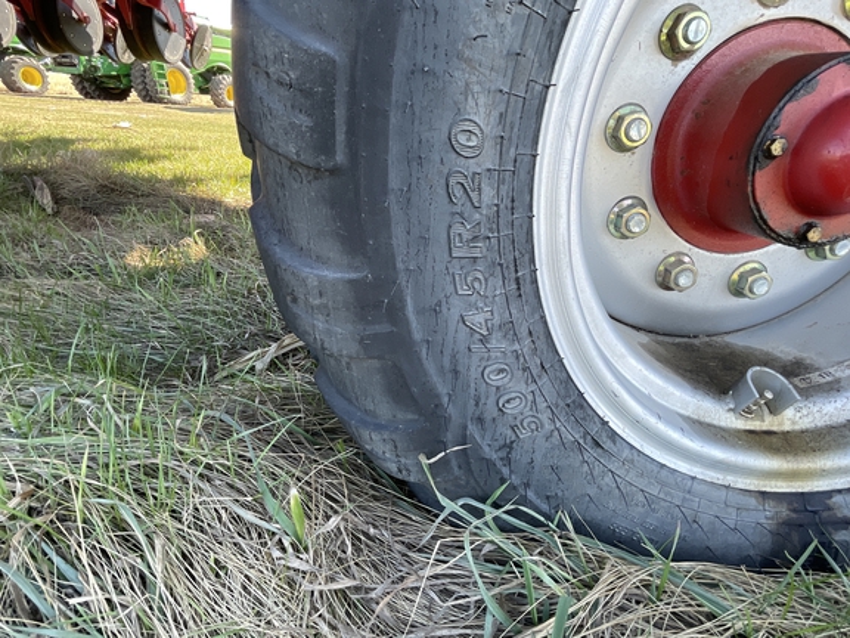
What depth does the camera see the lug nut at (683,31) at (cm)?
80.3 cm

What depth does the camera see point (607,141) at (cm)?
80.9 cm

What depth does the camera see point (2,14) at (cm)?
95.0 cm

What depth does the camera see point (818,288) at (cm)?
84.3 cm

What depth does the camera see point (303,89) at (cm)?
78.0 cm

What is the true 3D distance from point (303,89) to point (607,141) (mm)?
262 mm

